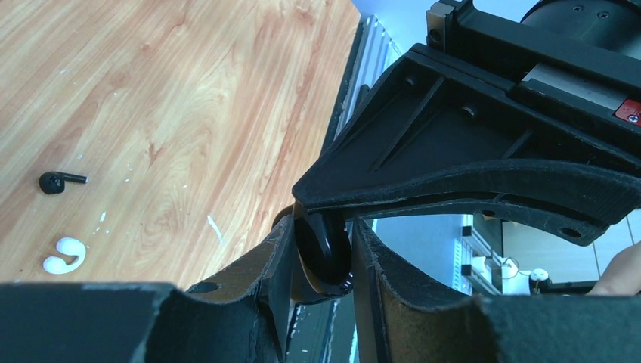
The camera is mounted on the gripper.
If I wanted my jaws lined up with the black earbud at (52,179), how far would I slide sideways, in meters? left: 0.213 m
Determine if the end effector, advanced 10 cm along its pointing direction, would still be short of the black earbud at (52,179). no
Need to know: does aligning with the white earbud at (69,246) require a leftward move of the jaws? yes
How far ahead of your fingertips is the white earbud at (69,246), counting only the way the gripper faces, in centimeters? 3.9 cm
